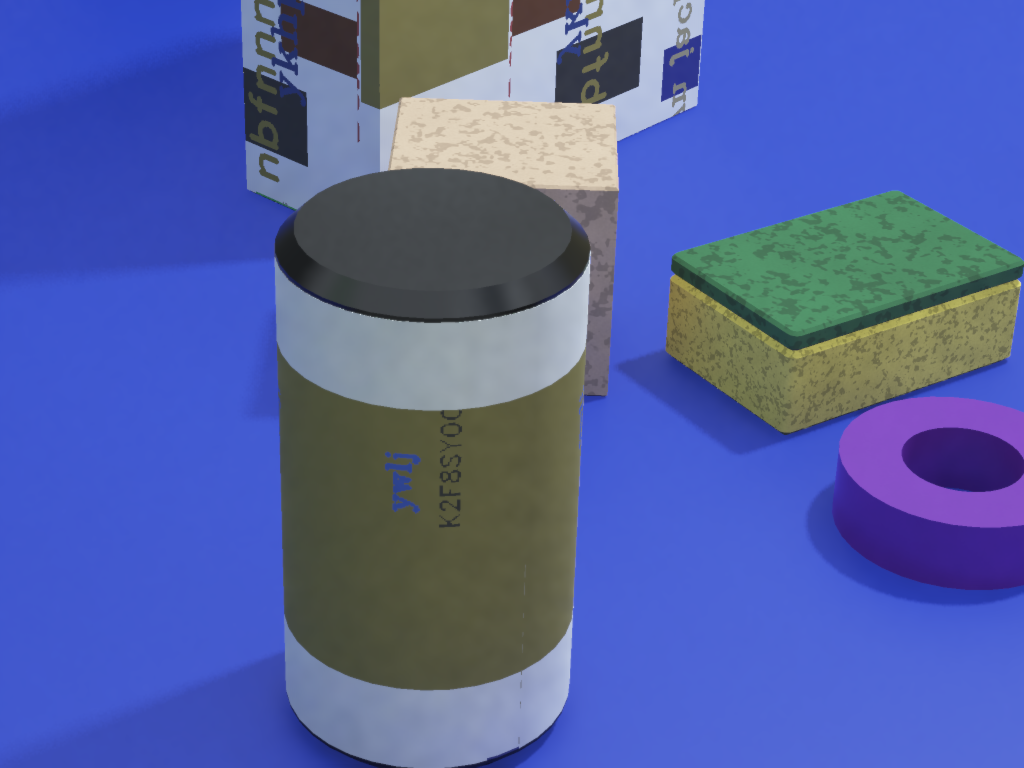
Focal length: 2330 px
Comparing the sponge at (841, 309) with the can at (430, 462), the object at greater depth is the sponge.
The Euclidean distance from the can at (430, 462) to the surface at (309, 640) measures 6.2cm.
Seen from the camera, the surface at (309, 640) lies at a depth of 51.2cm.
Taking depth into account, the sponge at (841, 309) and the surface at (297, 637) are 20.5cm apart.
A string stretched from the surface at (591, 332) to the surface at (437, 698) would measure 17.7cm.
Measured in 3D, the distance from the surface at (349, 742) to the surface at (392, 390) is 9.3cm.
